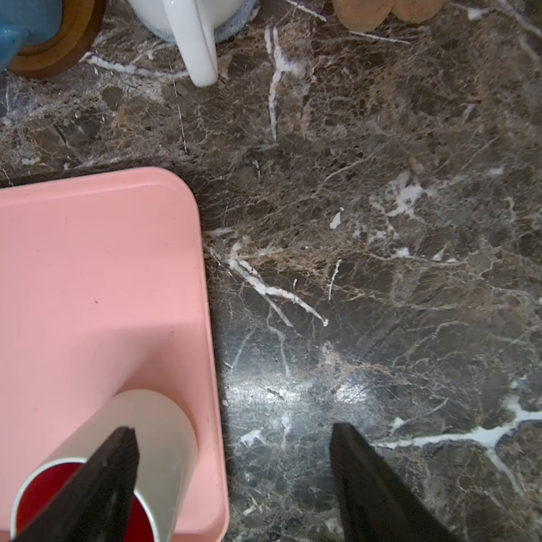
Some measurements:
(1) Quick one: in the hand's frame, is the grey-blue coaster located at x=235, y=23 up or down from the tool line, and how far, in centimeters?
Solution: Up: 13.4 cm.
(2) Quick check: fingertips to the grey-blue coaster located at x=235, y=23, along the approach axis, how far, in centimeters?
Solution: Approx. 19.1 cm.
